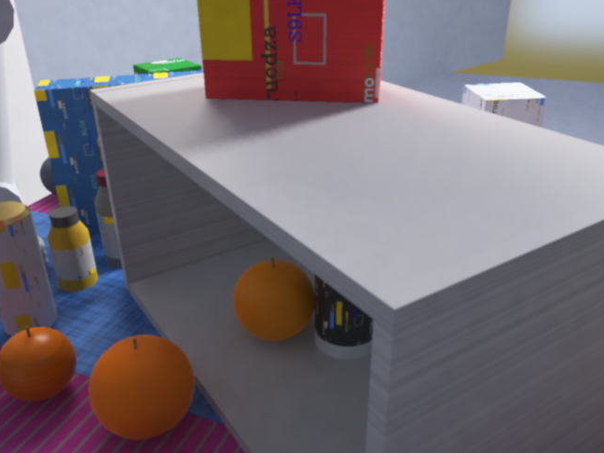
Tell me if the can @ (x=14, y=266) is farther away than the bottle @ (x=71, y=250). No
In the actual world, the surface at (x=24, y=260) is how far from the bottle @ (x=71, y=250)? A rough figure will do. 90 mm
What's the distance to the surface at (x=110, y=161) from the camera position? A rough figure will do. 596 mm
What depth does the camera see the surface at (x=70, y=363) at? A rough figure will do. 508 mm
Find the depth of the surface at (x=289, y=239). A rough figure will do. 302 mm
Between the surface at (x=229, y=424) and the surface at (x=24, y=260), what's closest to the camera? The surface at (x=229, y=424)
